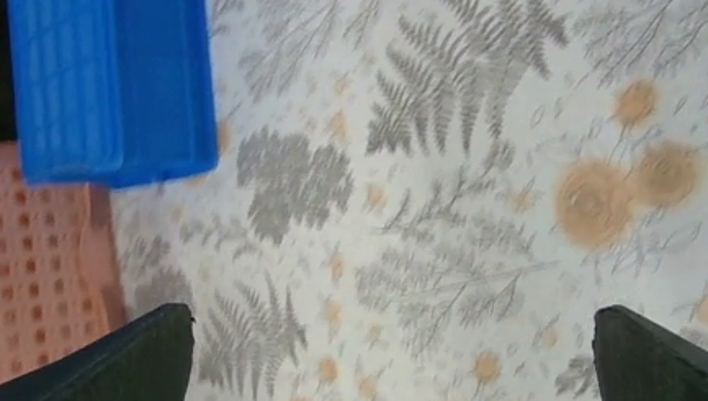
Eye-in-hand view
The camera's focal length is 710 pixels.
Checking the point at column 152, row 257 against the point at column 285, row 396, the farther from the camera turns out to be the point at column 152, row 257.
The camera sees the point at column 457, row 310 at a depth of 0.426m.
Measured from the camera, the point at column 126, row 198 is 0.704m away.
